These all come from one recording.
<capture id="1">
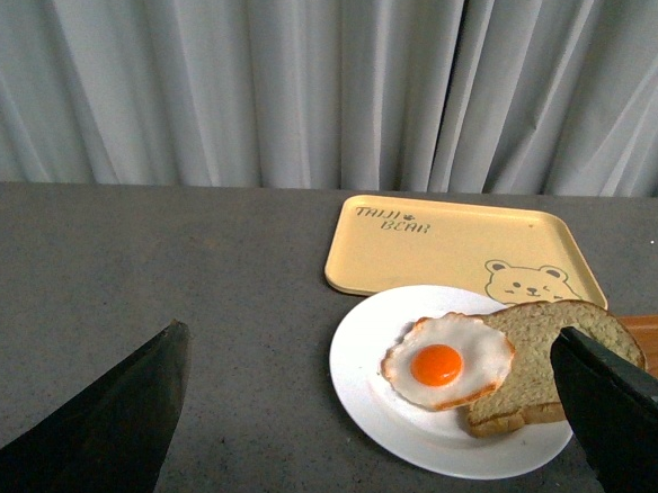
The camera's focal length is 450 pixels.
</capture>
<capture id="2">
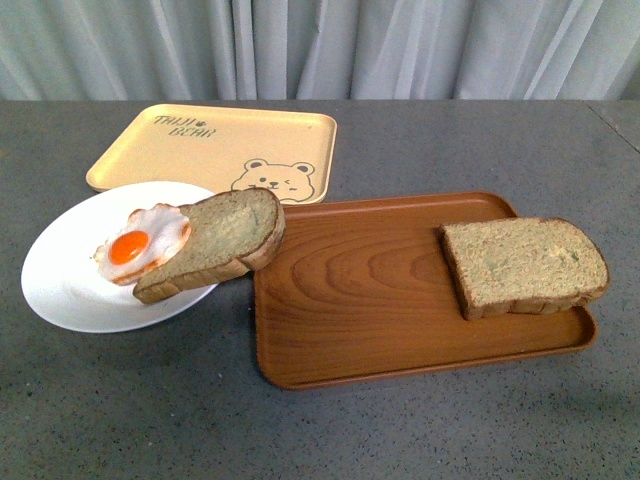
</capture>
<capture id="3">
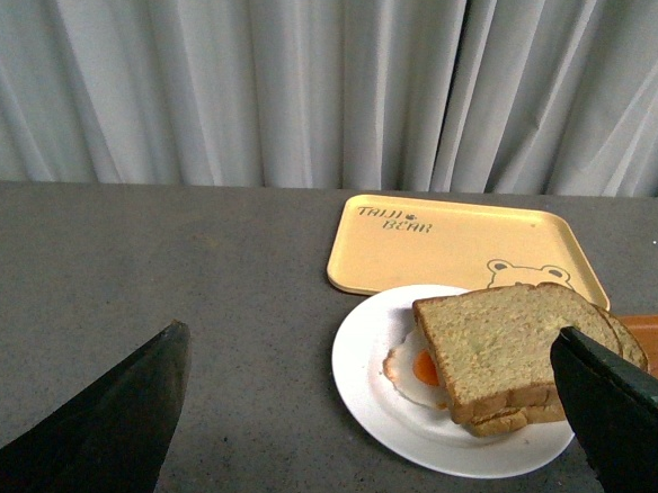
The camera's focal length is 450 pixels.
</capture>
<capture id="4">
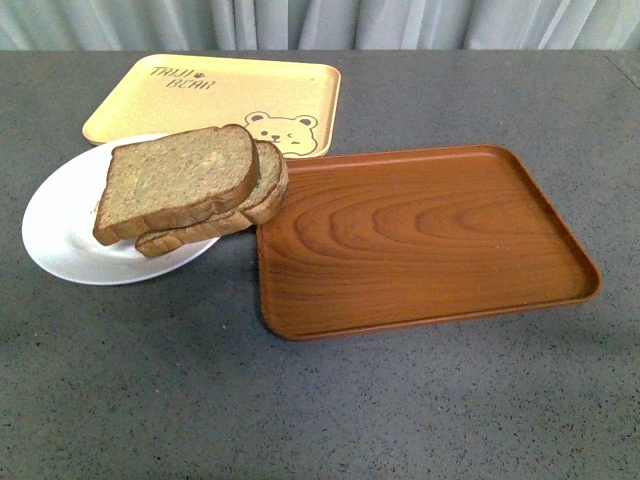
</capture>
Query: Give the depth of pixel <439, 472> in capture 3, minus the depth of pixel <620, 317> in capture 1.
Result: -14.0 centimeters.
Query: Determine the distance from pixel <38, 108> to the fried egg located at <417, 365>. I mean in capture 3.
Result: 66.3 centimeters.
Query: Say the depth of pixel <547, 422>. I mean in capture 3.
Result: 34.0 centimeters.
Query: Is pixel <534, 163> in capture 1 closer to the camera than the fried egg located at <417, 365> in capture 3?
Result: Nope.
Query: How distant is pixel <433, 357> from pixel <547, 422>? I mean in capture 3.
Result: 9.5 centimeters.
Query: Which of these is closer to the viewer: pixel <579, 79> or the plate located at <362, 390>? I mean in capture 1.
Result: The plate located at <362, 390>.
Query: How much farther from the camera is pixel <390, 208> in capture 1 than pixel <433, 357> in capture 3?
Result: 30.6 centimeters.
